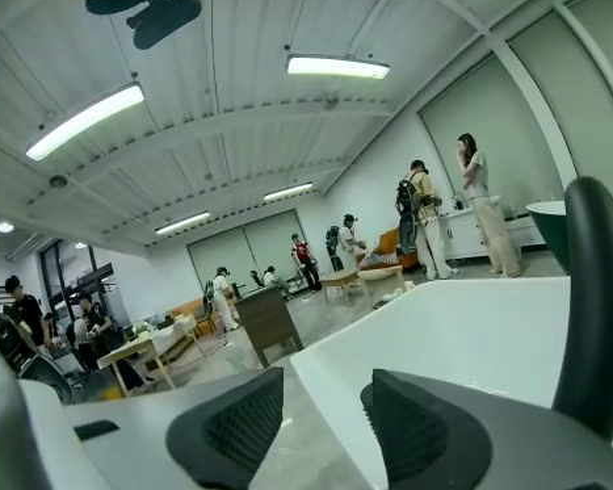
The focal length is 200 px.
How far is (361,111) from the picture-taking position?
9.061 ft

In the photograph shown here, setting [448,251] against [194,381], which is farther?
[448,251]

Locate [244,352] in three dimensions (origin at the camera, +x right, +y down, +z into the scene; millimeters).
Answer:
(-882, 1466, 2467)

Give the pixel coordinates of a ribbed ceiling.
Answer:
[229, 13]

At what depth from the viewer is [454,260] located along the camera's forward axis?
2.714 meters

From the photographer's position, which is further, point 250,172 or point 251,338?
point 250,172

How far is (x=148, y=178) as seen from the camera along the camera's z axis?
265.5 cm

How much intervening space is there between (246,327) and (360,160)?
13.882 ft

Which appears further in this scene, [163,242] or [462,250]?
[163,242]

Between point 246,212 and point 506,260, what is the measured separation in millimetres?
5158

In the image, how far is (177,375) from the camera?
2356 mm

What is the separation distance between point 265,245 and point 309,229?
1.174m

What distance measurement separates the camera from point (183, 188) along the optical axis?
3.412 meters

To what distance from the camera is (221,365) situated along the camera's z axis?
223.7 cm

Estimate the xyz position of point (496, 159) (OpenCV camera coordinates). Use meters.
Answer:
(2.506, -1.253, 1.942)

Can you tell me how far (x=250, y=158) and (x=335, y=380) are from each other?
372.1 cm

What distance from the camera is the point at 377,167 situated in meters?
4.018

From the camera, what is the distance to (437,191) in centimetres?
289.9
